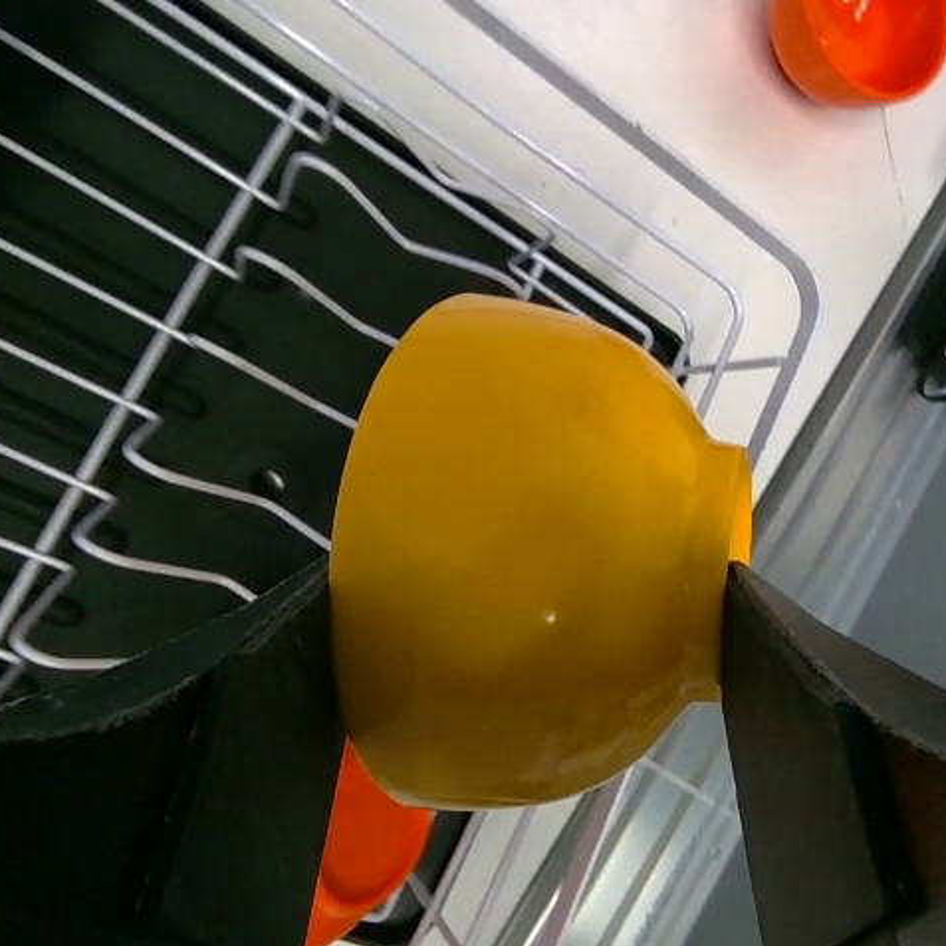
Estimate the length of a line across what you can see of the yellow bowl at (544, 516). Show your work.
Actual span: about 9.1 cm
Opposite edges: (479, 807), (590, 322)
Span in pixels = sqrt((590 - 479)^2 + (807 - 322)^2) = 498 px
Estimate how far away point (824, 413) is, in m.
0.471
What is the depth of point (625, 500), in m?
0.130
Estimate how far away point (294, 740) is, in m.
0.107
